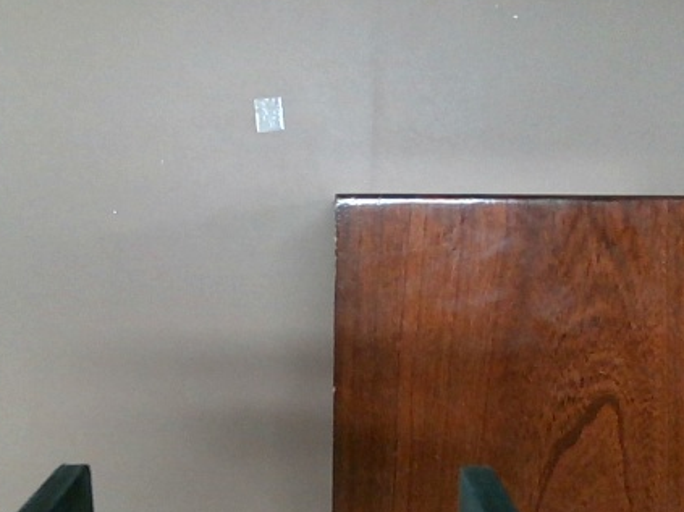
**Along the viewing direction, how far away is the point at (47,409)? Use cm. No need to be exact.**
approx. 57 centimeters

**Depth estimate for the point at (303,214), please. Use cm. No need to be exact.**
approx. 56 centimeters

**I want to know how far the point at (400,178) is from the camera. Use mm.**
approx. 563 millimeters

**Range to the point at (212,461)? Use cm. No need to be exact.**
approx. 58 centimeters

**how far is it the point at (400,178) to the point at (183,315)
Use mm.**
approx. 232 millimeters

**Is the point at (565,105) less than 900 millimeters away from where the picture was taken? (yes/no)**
yes

